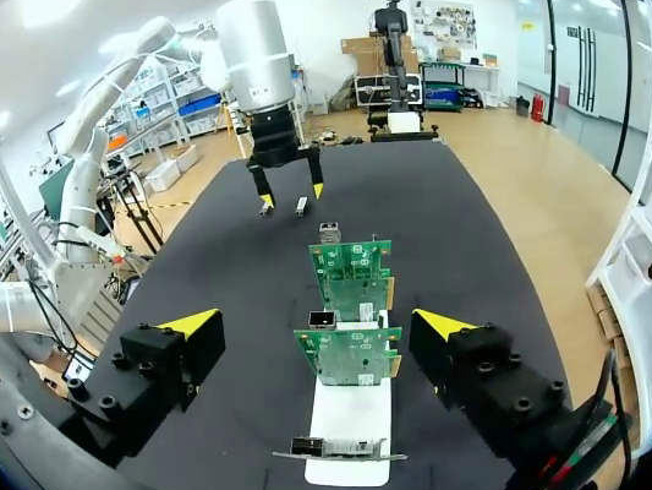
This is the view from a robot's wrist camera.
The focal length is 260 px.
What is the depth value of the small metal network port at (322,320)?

5.9 inches

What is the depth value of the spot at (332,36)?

109.6 inches

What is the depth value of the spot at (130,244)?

74.2 inches

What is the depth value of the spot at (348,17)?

101.1 inches

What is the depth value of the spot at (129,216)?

52.8 inches

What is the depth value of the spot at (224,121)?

142.9 inches

